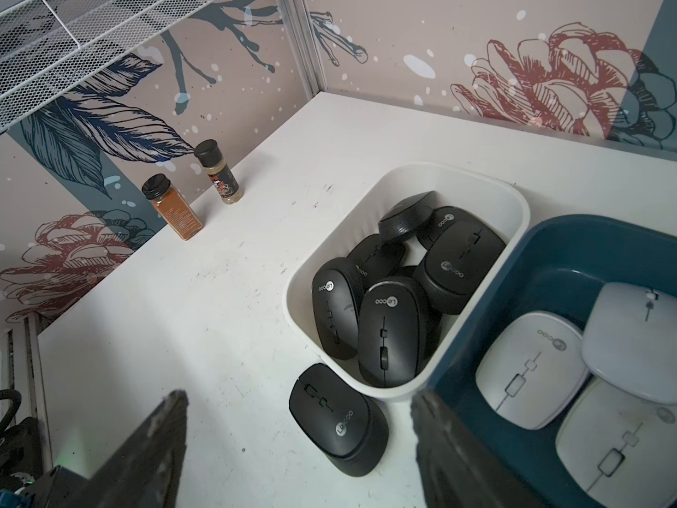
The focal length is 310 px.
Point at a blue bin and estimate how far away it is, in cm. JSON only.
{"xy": [575, 253], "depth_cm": 28.7}
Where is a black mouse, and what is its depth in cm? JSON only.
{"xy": [341, 420], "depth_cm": 26.8}
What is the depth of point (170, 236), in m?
0.57
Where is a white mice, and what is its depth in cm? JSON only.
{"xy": [531, 372], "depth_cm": 24.4}
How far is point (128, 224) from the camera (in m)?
0.62
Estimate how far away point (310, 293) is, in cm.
35.3
